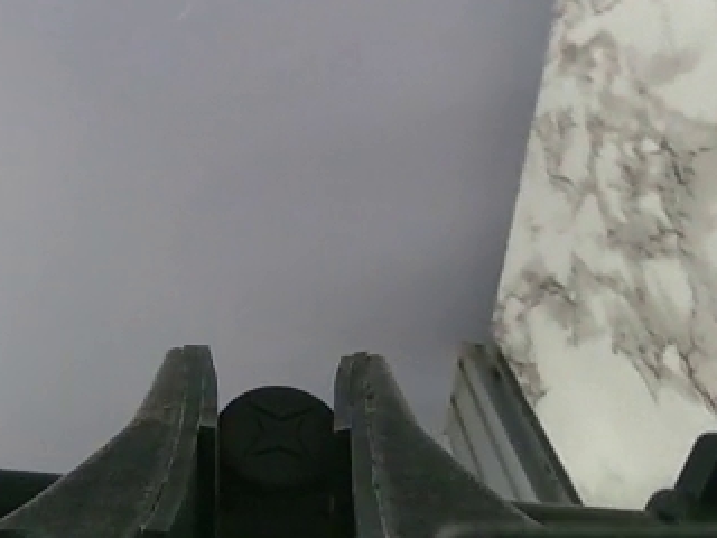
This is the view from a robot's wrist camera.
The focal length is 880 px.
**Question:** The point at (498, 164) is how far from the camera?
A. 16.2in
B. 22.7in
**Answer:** B

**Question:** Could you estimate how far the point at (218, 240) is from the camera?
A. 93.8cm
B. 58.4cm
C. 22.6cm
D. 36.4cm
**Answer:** B

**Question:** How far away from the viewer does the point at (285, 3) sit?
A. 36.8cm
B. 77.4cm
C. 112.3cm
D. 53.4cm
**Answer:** D

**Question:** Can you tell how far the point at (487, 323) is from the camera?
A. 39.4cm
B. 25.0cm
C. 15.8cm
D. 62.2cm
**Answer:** D

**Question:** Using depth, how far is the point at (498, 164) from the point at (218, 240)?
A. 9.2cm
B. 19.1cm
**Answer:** B

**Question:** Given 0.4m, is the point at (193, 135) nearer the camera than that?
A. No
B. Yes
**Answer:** A

